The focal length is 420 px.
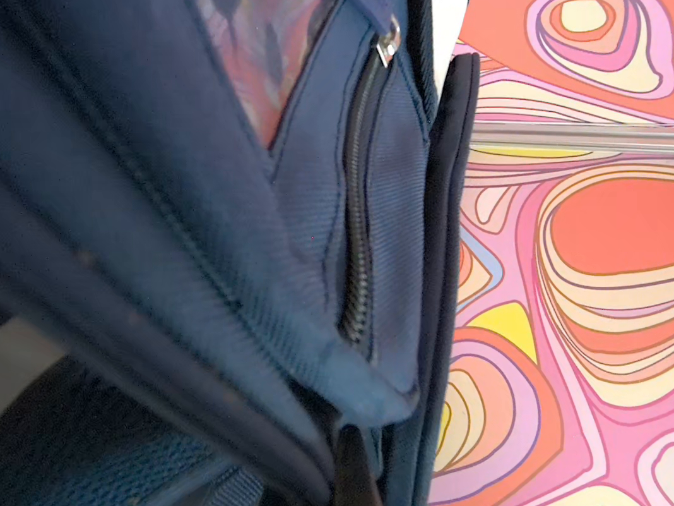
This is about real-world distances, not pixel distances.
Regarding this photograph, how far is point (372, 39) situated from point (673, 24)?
0.622 m

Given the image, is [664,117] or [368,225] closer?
[368,225]

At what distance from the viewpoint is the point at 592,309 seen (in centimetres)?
73.3

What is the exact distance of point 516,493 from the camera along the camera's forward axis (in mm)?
709

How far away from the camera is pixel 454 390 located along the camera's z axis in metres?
0.779

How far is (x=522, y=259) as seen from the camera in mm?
789

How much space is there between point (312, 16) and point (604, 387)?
765 mm

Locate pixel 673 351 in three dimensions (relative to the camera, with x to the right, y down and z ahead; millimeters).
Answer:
(487, 131, 684)

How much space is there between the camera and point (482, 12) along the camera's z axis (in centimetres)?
58.3

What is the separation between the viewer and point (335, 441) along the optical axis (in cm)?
9.2

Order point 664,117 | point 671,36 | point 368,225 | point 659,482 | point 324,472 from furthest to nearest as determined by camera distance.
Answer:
1. point 664,117
2. point 659,482
3. point 671,36
4. point 368,225
5. point 324,472

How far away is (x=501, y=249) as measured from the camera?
2.643 feet

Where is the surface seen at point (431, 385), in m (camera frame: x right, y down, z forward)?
(0.028, 0.038, 0.139)

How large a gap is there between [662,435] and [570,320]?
0.176 meters

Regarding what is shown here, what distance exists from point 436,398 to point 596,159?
79.6 cm

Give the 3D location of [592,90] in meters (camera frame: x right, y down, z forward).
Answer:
(0.397, -0.242, 0.696)

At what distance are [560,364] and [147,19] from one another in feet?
2.620

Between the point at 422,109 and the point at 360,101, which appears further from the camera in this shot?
the point at 422,109

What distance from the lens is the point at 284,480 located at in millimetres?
78

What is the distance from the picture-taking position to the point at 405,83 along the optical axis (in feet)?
0.485

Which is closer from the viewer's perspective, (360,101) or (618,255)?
(360,101)

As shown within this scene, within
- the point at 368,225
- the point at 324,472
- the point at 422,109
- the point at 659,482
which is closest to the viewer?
the point at 324,472

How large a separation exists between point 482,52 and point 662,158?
355mm
